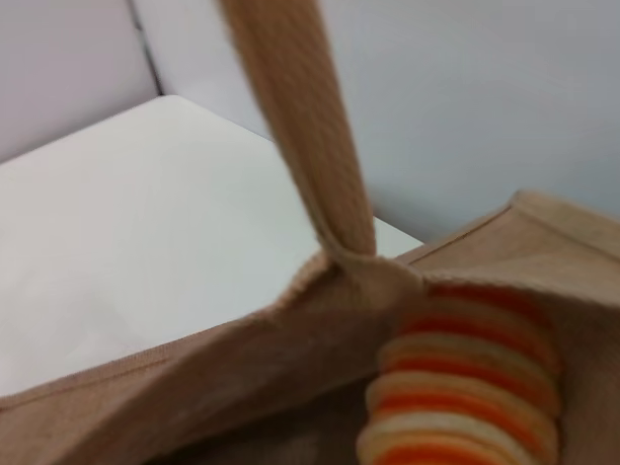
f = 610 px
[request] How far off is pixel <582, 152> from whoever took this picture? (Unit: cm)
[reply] 37.2 centimetres
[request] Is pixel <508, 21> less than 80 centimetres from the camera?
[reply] Yep
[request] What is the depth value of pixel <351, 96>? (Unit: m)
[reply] 0.525 metres
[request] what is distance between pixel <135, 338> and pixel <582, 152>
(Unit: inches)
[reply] 13.5 inches
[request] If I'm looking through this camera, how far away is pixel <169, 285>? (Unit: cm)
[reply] 52.5 centimetres
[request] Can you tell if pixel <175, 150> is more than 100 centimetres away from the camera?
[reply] Nope
